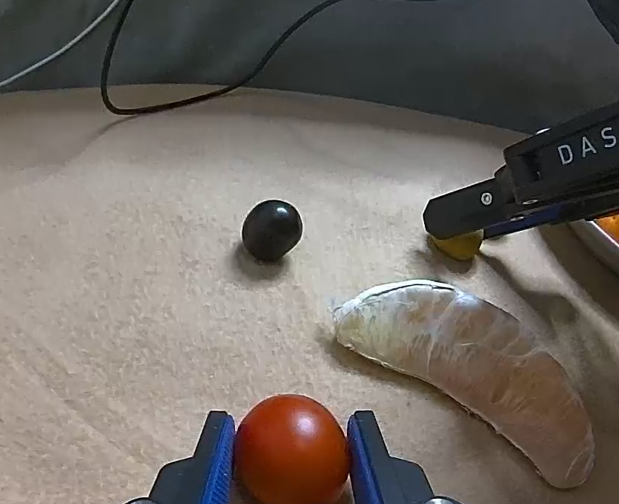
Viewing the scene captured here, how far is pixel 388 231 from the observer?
0.212m

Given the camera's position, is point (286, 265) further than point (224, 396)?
Yes

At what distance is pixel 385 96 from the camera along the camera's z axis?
1.066 ft

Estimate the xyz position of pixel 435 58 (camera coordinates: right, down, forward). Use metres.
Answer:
(0.093, -0.144, 0.307)

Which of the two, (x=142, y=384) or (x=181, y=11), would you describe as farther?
(x=181, y=11)

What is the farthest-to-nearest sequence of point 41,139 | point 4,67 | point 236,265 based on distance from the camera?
1. point 4,67
2. point 41,139
3. point 236,265

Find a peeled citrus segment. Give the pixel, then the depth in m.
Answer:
[479, 359], 0.146 m

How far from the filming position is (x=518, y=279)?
20.7 centimetres

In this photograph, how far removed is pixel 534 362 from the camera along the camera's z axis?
0.464 ft

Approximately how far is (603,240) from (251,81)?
0.244m

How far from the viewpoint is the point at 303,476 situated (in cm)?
10.0

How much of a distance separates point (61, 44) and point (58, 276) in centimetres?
19.6

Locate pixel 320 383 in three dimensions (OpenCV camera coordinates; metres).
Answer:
(0.004, 0.042, 0.144)

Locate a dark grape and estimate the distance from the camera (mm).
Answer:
(272, 229), 173 mm

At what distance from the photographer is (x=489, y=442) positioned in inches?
5.41

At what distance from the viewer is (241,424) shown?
0.377 feet

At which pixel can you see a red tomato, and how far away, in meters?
[293,453], 0.101 meters

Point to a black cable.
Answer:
(300,21)

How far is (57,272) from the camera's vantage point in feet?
0.503

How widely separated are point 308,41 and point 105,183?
0.172m

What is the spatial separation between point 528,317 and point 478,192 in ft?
0.208
